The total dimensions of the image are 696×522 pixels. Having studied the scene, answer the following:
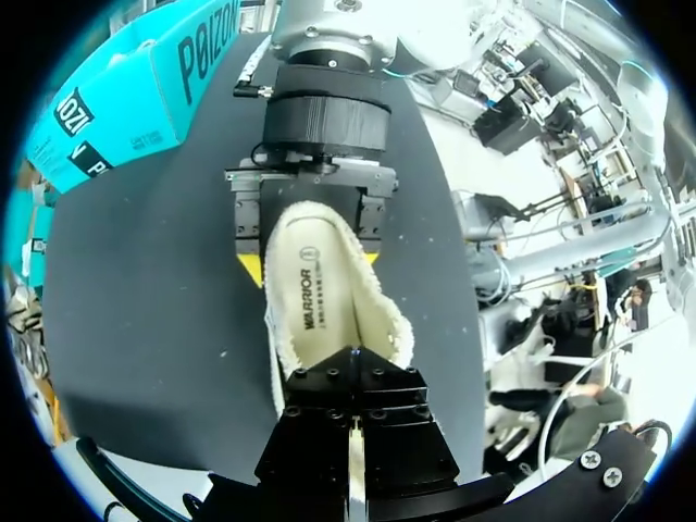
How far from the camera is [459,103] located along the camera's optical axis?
4.556 ft

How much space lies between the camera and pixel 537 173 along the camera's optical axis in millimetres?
2210

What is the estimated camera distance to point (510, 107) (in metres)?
1.24

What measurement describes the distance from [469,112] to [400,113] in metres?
1.82

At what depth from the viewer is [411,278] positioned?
0.26 meters

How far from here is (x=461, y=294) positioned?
28.9cm

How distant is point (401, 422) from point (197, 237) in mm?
228

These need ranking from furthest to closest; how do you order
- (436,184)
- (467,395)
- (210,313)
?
(436,184) > (467,395) > (210,313)

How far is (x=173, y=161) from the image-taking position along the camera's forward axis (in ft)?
0.61

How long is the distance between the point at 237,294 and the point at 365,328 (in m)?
0.12

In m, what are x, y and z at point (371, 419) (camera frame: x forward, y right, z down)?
(0.064, 0.006, 0.051)

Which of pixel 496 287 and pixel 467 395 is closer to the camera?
pixel 467 395

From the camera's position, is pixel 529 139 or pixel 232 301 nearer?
pixel 232 301

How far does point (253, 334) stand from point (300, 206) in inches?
4.85

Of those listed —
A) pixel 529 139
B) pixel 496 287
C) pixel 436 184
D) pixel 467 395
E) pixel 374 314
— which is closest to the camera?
pixel 374 314

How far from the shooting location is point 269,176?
0.15 metres

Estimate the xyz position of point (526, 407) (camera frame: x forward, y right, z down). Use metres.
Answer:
(0.912, 1.068, 0.868)

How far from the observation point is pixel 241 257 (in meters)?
0.17

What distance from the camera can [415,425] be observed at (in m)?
0.06

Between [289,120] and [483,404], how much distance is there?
1.353 feet

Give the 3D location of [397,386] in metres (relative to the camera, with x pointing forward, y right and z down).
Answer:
(0.076, 0.016, 0.045)

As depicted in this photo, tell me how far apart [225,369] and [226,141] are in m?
0.25

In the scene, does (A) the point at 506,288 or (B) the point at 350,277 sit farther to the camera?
(A) the point at 506,288
